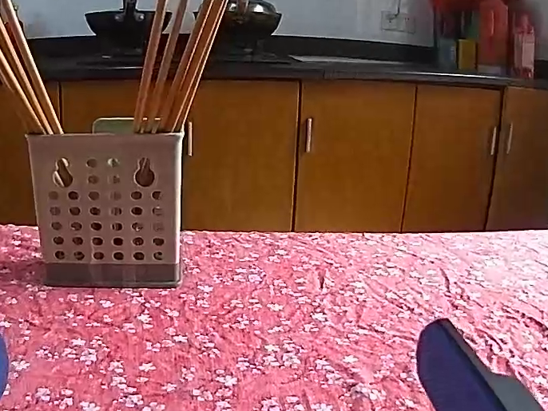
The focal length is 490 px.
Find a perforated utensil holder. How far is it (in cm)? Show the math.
Position in the image: (105, 191)
Endpoints: (36, 209), (180, 209)
Apparent size = 180 - 36 = 144 px
Physical size ≈ 12.6 cm
Depth = focal length × physical size / apparent size = 490 × 12.6 / 144 = 42.9 cm
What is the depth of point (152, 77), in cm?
36.7
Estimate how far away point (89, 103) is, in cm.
148.1
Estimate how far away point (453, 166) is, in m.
1.635
